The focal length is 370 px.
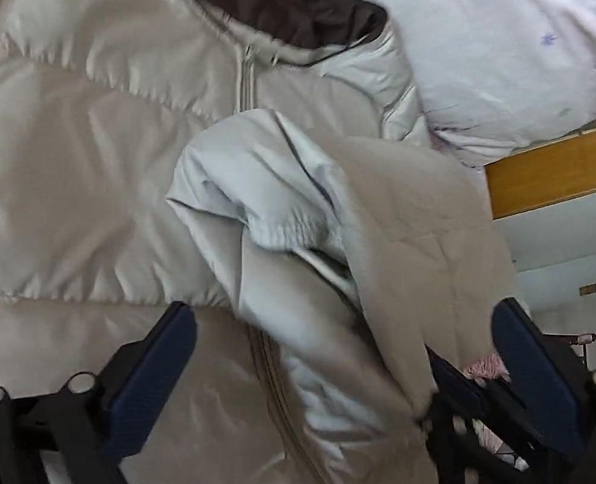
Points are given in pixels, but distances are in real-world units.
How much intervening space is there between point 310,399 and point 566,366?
0.13 meters

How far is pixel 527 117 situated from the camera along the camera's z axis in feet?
1.19

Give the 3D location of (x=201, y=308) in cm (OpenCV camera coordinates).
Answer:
(-4.0, 2.8, 14.7)

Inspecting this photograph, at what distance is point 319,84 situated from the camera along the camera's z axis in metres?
0.25

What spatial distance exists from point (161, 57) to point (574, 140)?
180.1cm

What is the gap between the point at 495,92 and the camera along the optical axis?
33.1cm

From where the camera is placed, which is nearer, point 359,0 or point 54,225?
point 54,225

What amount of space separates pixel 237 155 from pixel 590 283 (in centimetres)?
504.6

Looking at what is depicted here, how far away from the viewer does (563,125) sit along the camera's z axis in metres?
0.39

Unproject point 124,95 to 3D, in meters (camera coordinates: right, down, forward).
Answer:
(-0.078, -0.061, 0.140)

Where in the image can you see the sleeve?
(348,245)

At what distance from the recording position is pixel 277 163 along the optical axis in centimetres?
13.2

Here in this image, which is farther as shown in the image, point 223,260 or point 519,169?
point 519,169

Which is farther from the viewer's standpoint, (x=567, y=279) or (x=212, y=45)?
(x=567, y=279)

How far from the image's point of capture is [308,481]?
5.56 inches

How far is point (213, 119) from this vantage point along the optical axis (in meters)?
0.18

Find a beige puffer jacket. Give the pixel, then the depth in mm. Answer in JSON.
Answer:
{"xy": [65, 149], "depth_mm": 115}

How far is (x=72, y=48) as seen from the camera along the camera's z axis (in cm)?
11.8

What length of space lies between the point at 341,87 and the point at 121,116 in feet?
0.59
